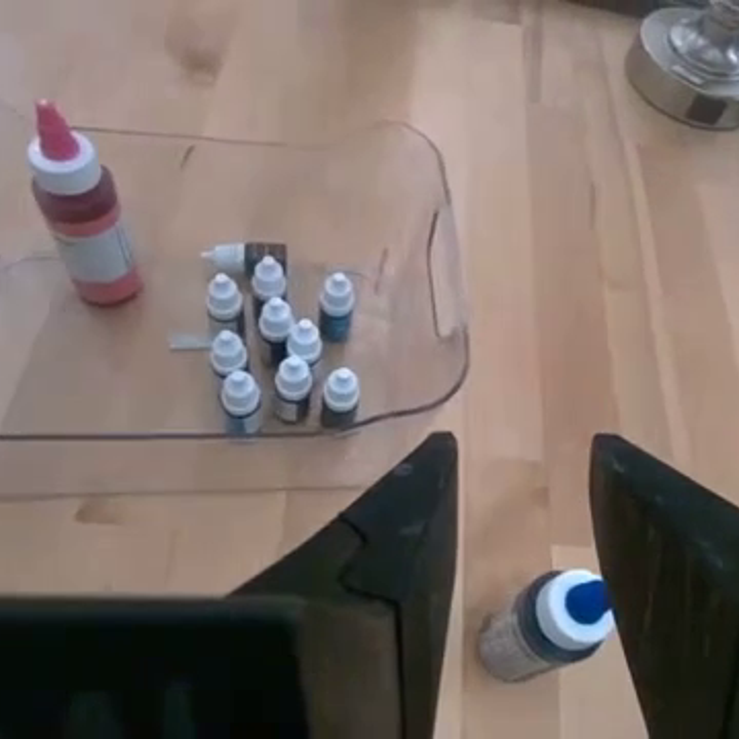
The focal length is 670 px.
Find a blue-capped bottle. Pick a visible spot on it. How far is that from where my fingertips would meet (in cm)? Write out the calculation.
Where the fingertips would meet: at (527, 484), depth ≈ 10.9 cm
Blue-capped bottle: at (538, 635), depth ≈ 25.1 cm
Ahead = object depth - fingertip depth = 25.1 - 10.9 = 14.2 cm
Right of the fingertips ≈ 1.8 cm
Down from the fingertips ≈ 8.1 cm
Straight-line distance = √(ahead² + right² + down²) = √(14.2² + 1.8² + 8.1²) = 16.4 cm
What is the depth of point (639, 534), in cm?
8.4
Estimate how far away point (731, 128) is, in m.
0.59
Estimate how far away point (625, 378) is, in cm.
41.8
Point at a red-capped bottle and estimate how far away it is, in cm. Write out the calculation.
Location: (74, 191)
Edges: (45, 217), (113, 187)
Apparent size = √((113 - 45)² + (217 - 187)²) = 74 px
Physical size ≈ 3.3 cm
Depth = focal length · physical size / apparent size = 670 · 3.3 / 74 = 29.9 cm
